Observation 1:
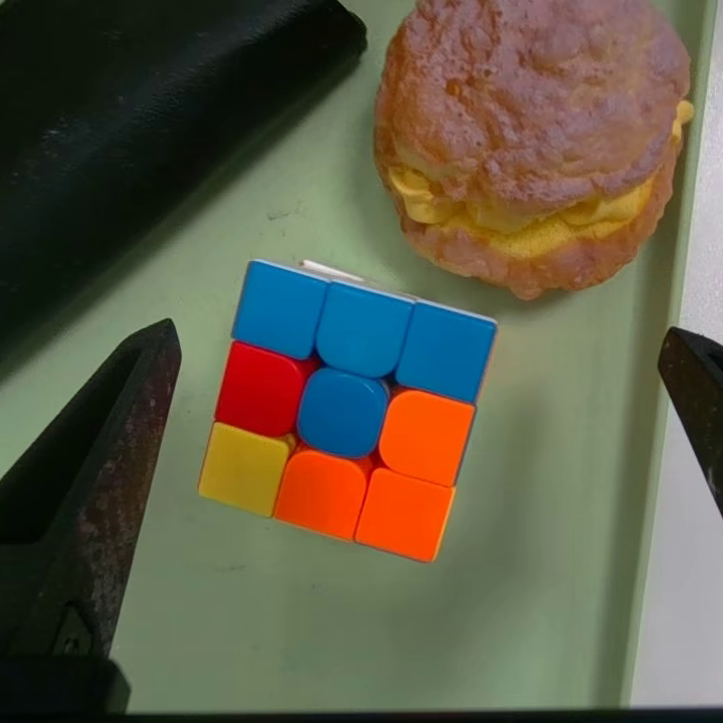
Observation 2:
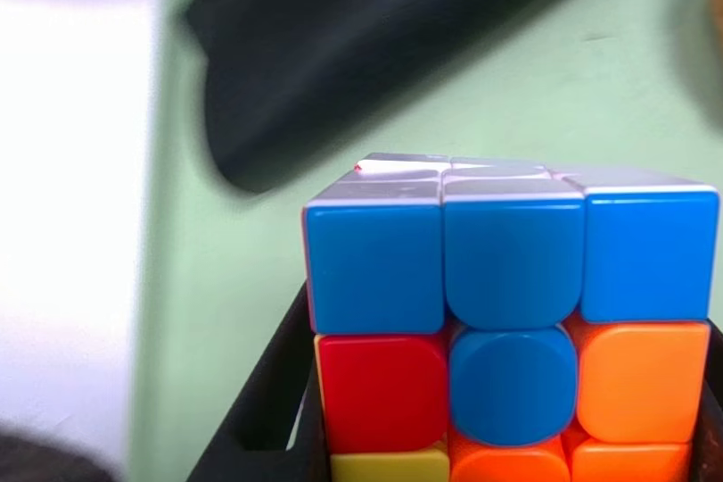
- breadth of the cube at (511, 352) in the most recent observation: 1.9 centimeters.
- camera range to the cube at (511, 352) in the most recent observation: 8.7 centimeters.
